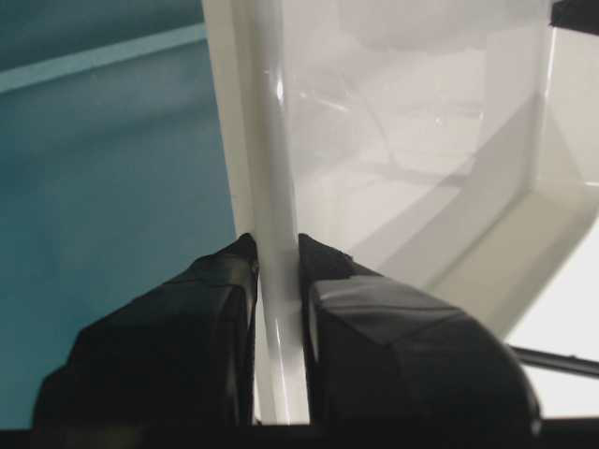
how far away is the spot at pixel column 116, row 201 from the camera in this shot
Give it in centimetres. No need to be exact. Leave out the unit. 42
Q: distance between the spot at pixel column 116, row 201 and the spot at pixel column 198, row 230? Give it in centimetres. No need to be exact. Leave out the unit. 8
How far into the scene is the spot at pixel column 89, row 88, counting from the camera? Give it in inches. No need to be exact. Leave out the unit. 15
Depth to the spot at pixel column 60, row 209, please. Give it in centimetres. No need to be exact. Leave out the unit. 39
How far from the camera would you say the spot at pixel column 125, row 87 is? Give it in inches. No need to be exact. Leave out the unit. 16
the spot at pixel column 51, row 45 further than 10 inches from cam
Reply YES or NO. YES
